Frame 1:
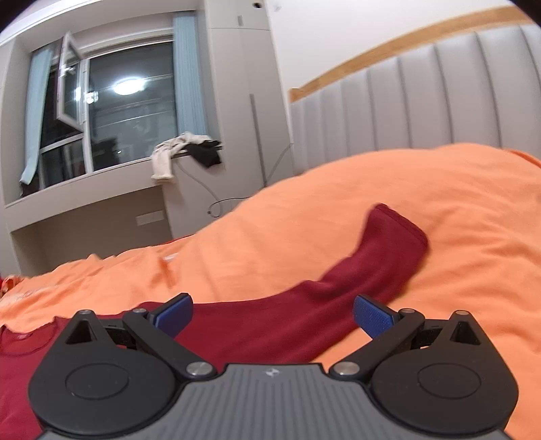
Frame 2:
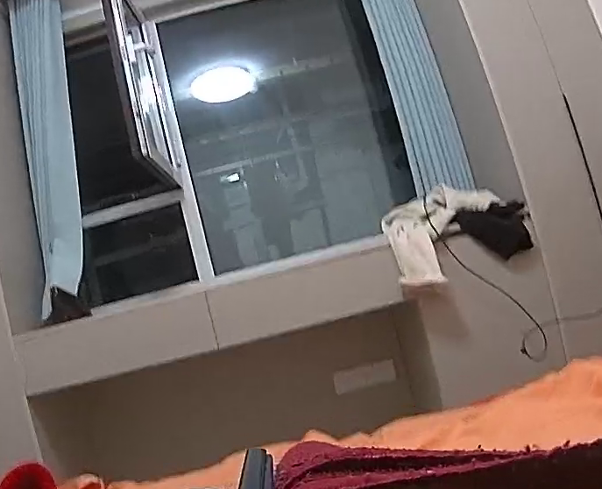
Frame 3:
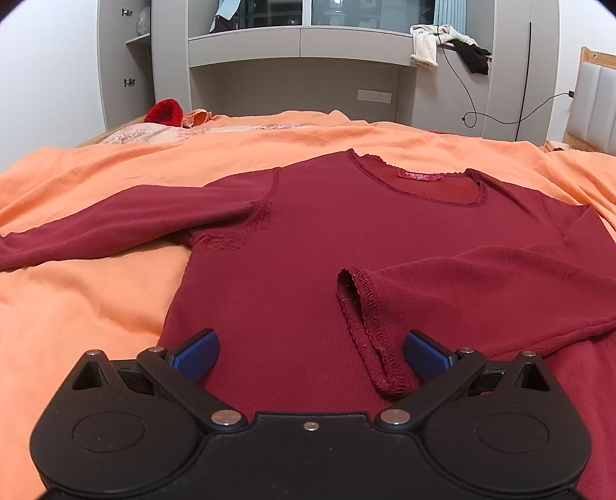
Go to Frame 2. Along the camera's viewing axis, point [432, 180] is 2.750 metres out.
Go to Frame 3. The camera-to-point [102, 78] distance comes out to 1.184 metres.
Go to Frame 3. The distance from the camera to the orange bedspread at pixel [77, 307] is 0.150 metres.
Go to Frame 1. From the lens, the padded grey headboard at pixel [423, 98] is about 0.644 metres away.
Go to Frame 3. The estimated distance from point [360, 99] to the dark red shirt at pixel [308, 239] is 2.161 metres.
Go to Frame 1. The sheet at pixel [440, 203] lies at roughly 0.230 metres from the camera.
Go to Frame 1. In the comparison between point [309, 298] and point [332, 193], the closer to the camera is point [309, 298].
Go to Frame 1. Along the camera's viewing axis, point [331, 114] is 1.069 metres out.
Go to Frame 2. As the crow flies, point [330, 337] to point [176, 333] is 0.773 metres.
